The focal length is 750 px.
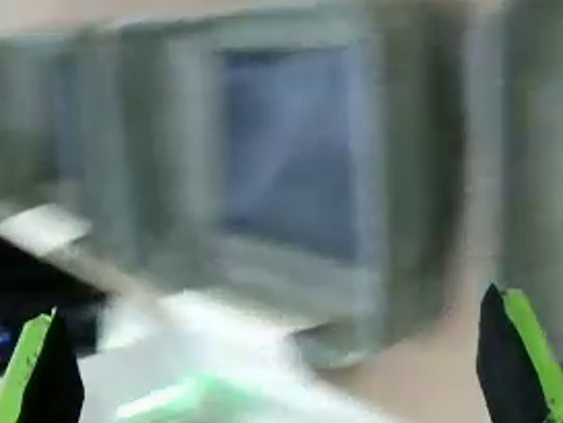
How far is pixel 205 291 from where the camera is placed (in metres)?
0.61

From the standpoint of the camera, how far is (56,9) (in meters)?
0.89

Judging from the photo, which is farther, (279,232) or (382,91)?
(279,232)

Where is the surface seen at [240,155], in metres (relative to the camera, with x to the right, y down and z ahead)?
(-0.035, -0.047, 0.644)

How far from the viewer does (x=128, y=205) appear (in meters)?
0.64

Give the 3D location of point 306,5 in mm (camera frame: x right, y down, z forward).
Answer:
(15, -120, 429)

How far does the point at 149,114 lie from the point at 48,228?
23.7cm

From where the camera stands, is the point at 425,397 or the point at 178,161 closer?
the point at 425,397

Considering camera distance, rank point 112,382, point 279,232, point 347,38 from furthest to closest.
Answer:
1. point 112,382
2. point 279,232
3. point 347,38

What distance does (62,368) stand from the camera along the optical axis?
0.14 m

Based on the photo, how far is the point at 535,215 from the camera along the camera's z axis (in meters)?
0.40

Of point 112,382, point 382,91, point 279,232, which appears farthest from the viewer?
point 112,382

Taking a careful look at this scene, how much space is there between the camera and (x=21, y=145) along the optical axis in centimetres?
91.6

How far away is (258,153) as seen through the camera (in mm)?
627

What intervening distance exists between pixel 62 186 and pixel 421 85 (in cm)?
59.0

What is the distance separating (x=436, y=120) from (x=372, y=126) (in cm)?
6.7

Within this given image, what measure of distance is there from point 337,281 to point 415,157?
157mm

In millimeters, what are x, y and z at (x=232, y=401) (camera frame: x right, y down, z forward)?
(-60, 237, 922)

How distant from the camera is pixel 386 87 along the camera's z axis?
409 millimetres

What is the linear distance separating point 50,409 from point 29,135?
843mm

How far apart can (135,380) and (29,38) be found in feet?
1.49

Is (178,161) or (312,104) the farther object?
(178,161)

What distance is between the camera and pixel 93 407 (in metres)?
0.92
